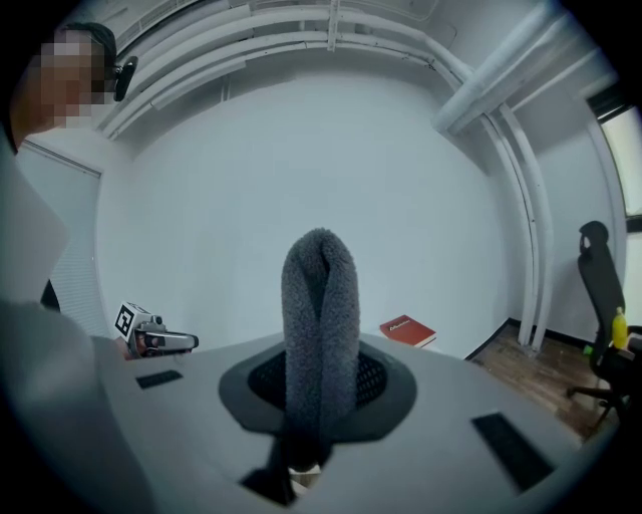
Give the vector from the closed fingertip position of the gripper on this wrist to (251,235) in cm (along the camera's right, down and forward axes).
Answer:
(-36.5, -15.5, 64.5)

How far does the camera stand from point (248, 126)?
75.5cm

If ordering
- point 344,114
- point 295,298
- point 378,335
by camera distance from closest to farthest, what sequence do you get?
point 295,298 < point 378,335 < point 344,114

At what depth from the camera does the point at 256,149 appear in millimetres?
758

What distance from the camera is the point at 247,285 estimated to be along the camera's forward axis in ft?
2.444

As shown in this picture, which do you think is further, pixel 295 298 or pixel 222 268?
pixel 222 268

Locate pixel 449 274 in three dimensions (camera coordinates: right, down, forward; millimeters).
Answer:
(846, 132, 824)

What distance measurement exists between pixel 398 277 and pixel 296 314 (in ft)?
2.846

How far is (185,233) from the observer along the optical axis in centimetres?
72.4

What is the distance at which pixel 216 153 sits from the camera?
0.741 meters

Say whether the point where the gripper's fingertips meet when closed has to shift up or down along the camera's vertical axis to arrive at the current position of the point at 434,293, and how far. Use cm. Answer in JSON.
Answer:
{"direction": "down", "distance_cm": 19.4}

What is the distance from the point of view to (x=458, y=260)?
83.0cm

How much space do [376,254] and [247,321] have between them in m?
0.797

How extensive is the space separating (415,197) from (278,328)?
1.111m

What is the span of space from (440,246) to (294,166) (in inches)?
40.04

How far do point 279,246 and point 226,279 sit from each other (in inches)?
13.80

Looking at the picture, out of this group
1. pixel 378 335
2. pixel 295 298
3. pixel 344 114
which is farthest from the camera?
pixel 344 114

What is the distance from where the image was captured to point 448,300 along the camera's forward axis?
821mm

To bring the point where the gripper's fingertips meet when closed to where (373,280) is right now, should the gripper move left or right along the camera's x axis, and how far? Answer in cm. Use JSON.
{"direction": "right", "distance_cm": 28.8}

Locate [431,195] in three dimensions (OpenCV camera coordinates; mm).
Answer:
(718, -388, 826)

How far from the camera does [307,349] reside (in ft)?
0.204

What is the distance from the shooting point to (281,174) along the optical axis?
2.515ft

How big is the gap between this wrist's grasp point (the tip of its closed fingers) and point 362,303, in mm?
749

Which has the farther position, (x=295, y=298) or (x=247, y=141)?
(x=247, y=141)

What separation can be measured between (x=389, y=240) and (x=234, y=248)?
0.851 meters

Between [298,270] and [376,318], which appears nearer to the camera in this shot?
[298,270]

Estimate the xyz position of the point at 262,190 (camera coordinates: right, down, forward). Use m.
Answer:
(-0.325, -0.352, 0.759)
